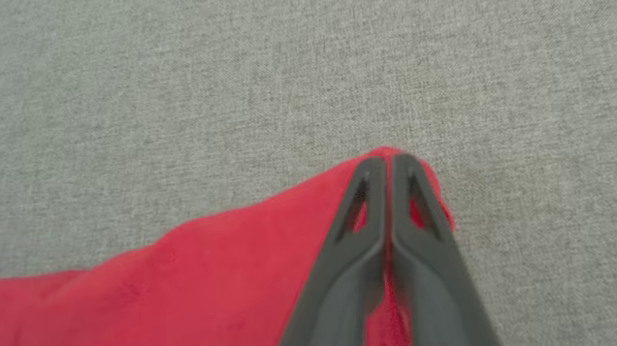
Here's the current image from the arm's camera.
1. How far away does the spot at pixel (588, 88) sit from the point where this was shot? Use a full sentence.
The distance between the lens and the spot at pixel (588, 88) is 14.9cm.
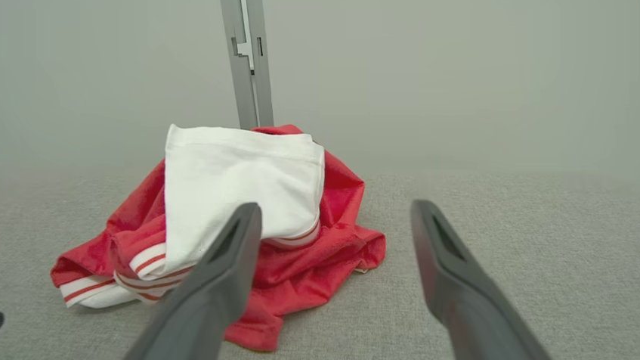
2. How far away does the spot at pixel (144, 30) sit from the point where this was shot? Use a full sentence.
The distance between the lens and the spot at pixel (144, 30) is 73.8cm.
